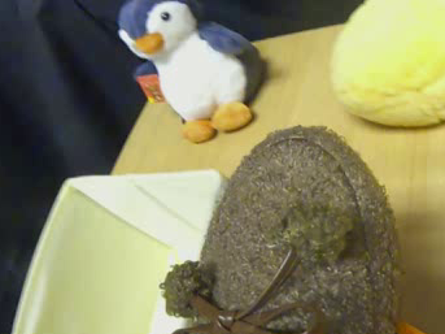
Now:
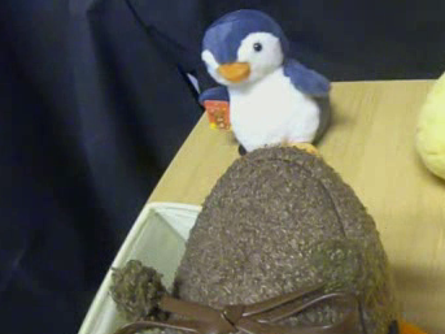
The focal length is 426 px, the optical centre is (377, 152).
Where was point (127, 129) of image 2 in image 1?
[97, 118]
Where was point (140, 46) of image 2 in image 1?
[94, 37]
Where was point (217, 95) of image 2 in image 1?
[147, 70]
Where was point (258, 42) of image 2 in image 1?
[166, 11]
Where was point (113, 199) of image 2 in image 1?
hidden
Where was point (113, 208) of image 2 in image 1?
hidden
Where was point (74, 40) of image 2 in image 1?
[30, 44]
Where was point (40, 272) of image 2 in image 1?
hidden
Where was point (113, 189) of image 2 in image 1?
hidden
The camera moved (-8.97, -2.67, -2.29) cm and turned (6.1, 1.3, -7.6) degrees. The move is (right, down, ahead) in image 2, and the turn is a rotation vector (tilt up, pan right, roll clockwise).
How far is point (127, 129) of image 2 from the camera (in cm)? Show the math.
In image 1: (97, 118)
Lens distortion: too large to triangulate
Depth by eye ≈ 84.3 cm
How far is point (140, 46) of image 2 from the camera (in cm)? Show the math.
In image 1: (94, 37)
Lens distortion: too large to triangulate
Depth by eye ≈ 80.1 cm
